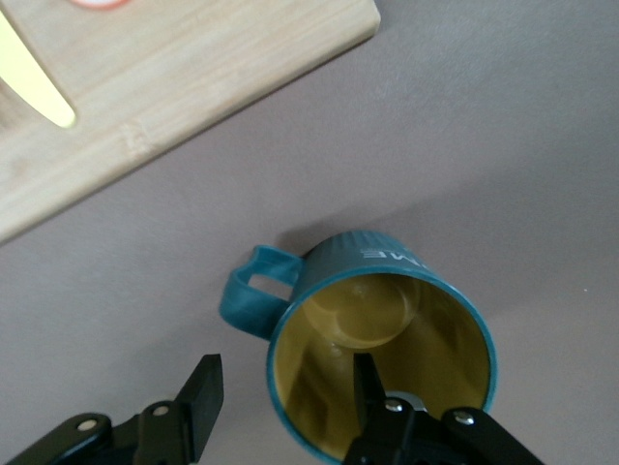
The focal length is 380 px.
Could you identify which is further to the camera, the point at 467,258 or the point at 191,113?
the point at 467,258

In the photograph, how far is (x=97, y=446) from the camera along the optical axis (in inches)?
3.96

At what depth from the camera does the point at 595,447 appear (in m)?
0.238

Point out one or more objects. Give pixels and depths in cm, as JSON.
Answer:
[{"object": "cup", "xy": [382, 340], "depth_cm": 21.8}]

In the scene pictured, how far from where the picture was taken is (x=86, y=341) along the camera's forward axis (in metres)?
0.240

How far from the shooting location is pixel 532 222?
215 millimetres

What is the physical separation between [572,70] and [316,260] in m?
0.173

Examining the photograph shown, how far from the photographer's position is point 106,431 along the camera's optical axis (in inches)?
4.13

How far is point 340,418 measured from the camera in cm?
16.0

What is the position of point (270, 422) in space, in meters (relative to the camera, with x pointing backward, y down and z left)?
(-0.246, 0.125, 0.027)

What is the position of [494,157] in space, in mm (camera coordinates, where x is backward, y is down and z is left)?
(-210, -43, -103)

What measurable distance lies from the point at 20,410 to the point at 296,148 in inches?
10.12

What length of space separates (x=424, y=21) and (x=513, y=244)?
13.5cm

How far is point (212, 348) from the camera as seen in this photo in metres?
0.238

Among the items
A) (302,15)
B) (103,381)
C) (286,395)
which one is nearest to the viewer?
(286,395)

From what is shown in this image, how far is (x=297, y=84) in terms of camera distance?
0.680ft

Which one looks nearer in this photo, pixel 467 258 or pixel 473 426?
pixel 473 426

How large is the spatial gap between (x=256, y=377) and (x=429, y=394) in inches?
4.72
